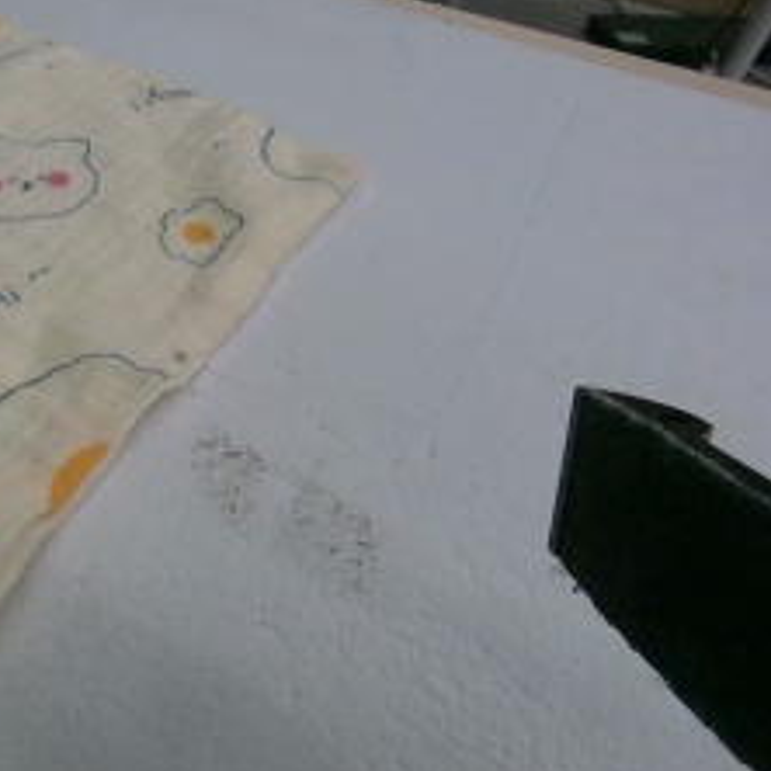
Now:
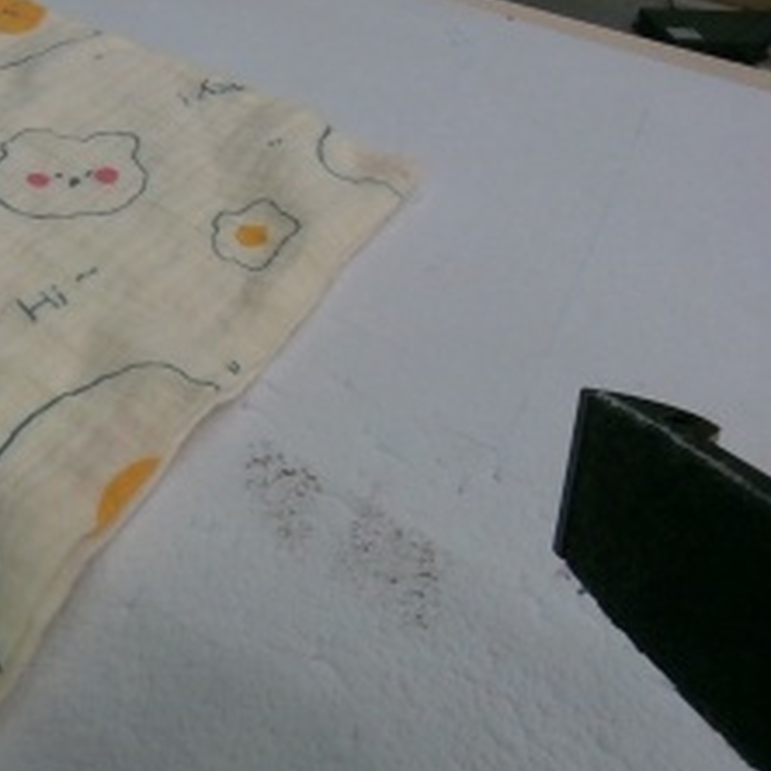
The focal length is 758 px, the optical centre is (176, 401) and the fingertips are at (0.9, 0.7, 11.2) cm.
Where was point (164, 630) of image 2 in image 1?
[115, 603]
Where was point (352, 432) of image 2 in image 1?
[294, 414]
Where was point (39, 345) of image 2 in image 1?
out of view
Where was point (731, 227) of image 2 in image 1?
[656, 216]
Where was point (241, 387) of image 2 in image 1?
[188, 375]
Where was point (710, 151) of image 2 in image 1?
[637, 145]
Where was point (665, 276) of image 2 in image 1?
[592, 262]
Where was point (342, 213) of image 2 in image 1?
[285, 209]
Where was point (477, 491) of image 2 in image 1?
[413, 465]
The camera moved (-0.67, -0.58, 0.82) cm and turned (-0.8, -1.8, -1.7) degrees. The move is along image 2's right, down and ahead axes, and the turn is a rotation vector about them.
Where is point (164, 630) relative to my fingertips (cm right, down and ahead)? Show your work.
Same point in image 1: (115, 603)
Lens distortion: small
Corrected for the turn = (115, 603) rotated by (0.8, 1.8, 1.7) degrees = (133, 590)
Disparity in y = 590 - 630 = -40 px
Pixels from centre = 590 - 401 = 189 px
Depth = (focal length * move down - pixels from centre * move ahead) / disparity = (758 * (-0.58) - 189 * 0.82) / (-40) = (-439.64 - 154.98) / (-40) = -594.62 / (-40) = 14.9 cm
Right of the camera = (x - centre x) * depth / focal length = (164 - 176) * 14.9 / 758 = -0.2 cm
Down from the camera = (y - centre y) * depth / focal length = (630 - 401) * 14.9 / 758 = 4.5 cm
From the fingertips = (right, down, depth) - fingertips = (-0.2, 4.5, 14.9) - (0.9, 0.7, 11.2) = (-1.1, 3.8, 3.7) cm
Would the fingertips close on that exact spot? no
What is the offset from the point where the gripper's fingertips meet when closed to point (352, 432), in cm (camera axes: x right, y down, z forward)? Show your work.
Same point in image 1: (294, 414)
Lens distortion: small
Corrected for the turn = (294, 414) rotated by (0.8, 1.8, 1.7) degrees = (318, 407)
Disparity in x = 318 - 352 = -34 px
Pixels from centre = 318 - 176 = 142 px
Depth = (focal length * move right - pixels from centre * move ahead) / disparity = (758 * (-0.67) - 142 * 0.82) / (-34) = (-507.86 - 116.44) / (-34) = -624.3 / (-34) = 18.4 cm
Right of the camera = (x - centre x) * depth / focal length = (352 - 176) * 18.4 / 758 = 4.3 cm
Down from the camera = (y - centre y) * depth / focal length = (432 - 401) * 18.4 / 758 = 0.8 cm
From the fingertips = (right, down, depth) - fingertips = (4.3, 0.8, 18.4) - (0.9, 0.7, 11.2) = (3.4, 0.1, 7.2) cm
Would the fingertips close on that exact spot? no
